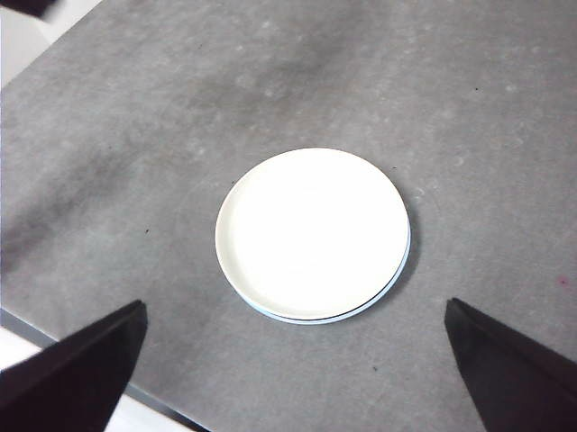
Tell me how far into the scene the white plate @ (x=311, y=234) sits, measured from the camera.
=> approximately 0.454m
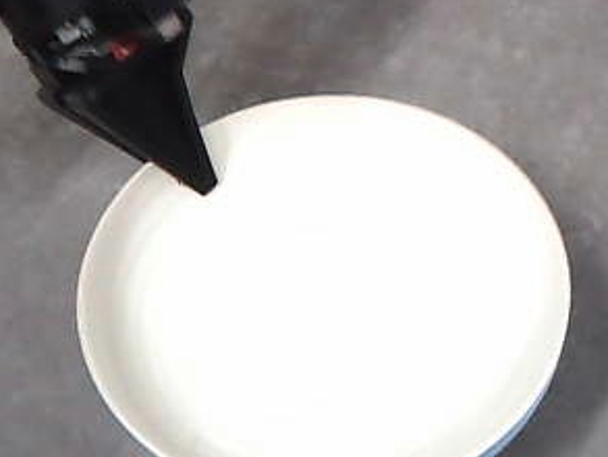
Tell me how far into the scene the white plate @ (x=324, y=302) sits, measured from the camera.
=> approximately 0.436m
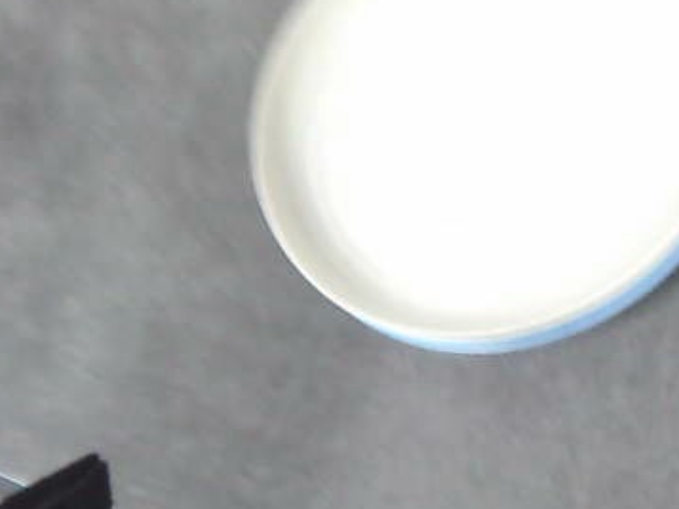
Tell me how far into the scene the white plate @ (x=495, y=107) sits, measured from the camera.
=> approximately 0.373m
